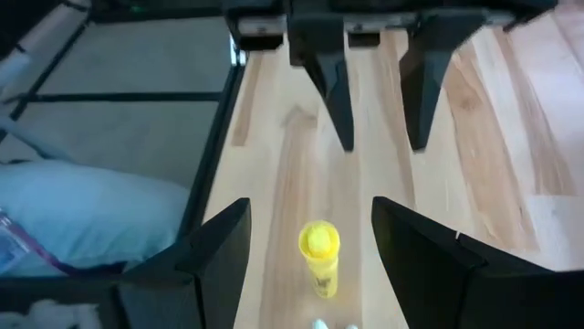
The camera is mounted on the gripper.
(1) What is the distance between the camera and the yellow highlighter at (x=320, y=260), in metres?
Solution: I'd say 0.129 m.
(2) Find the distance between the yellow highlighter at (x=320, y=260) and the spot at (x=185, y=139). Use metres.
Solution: My estimate is 1.344 m.
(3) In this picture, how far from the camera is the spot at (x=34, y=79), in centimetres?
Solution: It's about 178.8 cm away.
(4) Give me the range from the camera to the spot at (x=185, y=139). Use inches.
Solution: It's 54.0 in away.
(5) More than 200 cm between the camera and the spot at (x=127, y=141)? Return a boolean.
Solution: false
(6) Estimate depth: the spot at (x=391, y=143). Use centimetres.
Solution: 28.8 cm from the camera.
